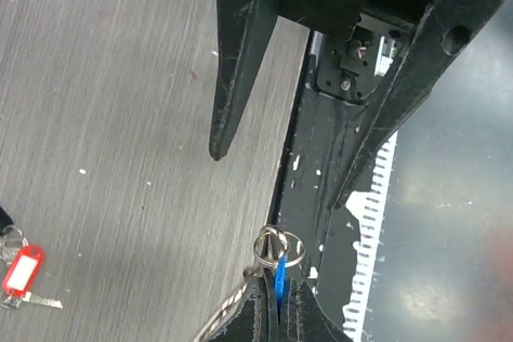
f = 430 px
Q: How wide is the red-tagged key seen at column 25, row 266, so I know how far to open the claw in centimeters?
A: 2.3 centimeters
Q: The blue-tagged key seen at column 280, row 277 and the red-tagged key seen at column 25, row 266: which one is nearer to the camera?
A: The blue-tagged key
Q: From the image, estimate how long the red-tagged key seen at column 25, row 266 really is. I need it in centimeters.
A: 4.7 centimeters
